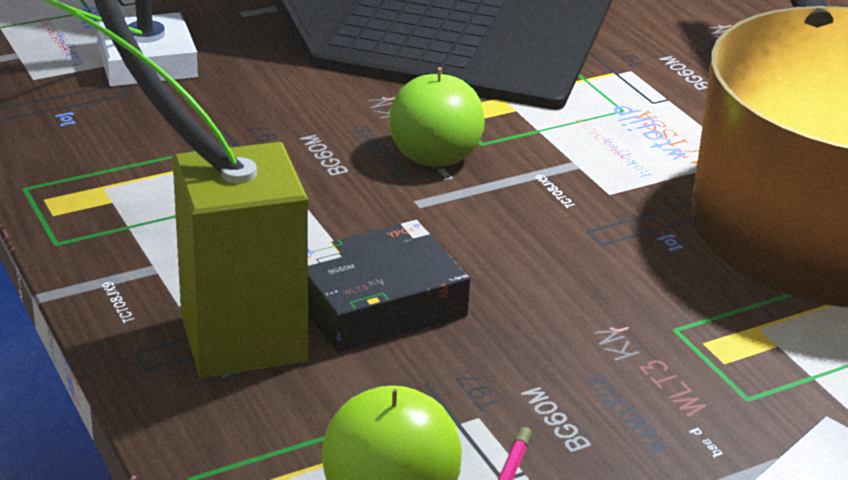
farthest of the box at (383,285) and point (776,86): point (776,86)
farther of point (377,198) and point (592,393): point (377,198)
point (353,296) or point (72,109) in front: point (353,296)
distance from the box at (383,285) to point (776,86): 35.1 centimetres
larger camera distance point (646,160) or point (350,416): point (646,160)
